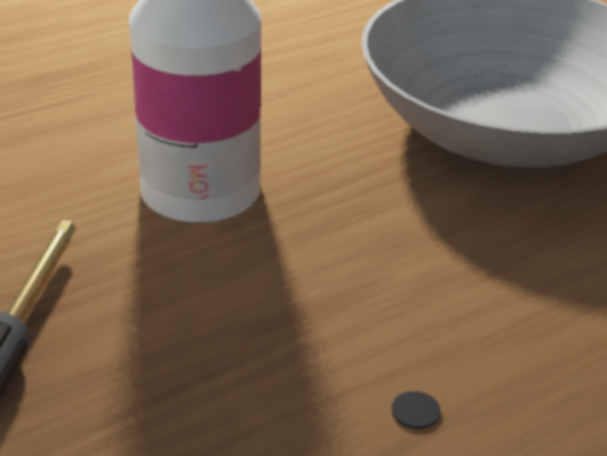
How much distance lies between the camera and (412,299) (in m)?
0.585

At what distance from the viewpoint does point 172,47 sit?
1.875ft

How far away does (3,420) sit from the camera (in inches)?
20.16

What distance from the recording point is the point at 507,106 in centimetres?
73.5

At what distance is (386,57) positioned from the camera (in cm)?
72.3

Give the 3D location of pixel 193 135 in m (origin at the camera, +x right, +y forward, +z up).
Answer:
(-0.057, 0.600, 0.048)

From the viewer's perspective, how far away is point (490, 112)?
0.729 meters

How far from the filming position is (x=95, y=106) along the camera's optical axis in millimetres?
728

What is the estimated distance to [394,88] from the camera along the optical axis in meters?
0.648

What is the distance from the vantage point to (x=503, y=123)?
718 mm
